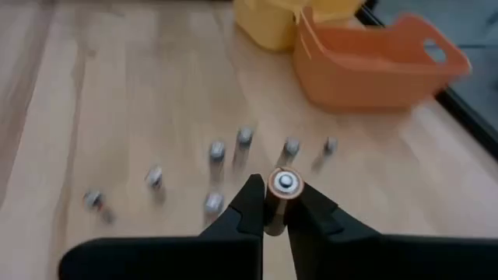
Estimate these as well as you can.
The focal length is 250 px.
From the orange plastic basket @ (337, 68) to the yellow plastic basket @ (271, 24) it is 13cm.
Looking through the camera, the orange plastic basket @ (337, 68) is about 28cm away.
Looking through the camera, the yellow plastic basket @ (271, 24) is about 35cm away.
